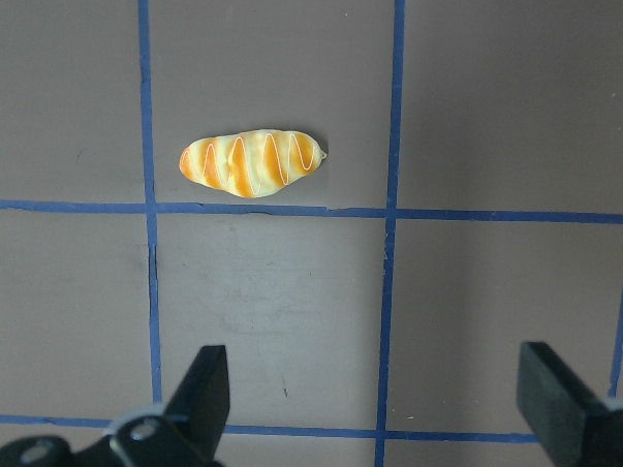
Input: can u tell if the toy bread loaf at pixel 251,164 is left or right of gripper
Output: left
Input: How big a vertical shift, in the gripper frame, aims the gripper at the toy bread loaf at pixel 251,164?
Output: 1.7 in up
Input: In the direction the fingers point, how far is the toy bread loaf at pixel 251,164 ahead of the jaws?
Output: approximately 11.5 in
